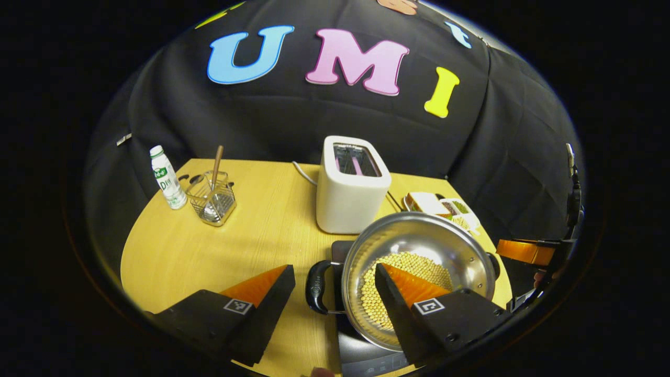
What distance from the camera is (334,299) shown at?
237 millimetres

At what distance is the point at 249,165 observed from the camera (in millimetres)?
558

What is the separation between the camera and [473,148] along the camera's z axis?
0.730m

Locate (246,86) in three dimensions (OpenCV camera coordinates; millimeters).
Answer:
(-346, -451, 444)

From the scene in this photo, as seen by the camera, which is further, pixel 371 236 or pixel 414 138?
pixel 414 138

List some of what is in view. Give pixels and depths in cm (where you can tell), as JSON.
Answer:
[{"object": "toaster", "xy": [351, 184], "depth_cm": 28.0}, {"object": "wire basket", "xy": [211, 196]}, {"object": "bottle", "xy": [168, 178]}, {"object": "wooden table", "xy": [261, 230], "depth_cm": 34.6}, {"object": "pot", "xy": [419, 251], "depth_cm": 27.4}]

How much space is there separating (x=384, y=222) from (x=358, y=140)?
0.295 m

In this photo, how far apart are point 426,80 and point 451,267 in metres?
0.771

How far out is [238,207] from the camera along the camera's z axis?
0.385m

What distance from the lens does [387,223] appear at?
0.804 feet

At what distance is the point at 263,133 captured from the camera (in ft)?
1.999

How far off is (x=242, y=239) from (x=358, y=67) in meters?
0.715

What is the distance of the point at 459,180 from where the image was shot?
2.839 ft

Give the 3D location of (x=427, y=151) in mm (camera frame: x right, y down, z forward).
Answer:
(467, -241, 777)

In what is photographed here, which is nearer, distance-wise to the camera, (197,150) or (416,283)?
(416,283)

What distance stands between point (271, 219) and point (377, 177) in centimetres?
26.4

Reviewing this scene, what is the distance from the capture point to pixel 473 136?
2.303ft

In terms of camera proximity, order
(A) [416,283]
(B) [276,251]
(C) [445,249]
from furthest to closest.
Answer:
(B) [276,251] → (C) [445,249] → (A) [416,283]
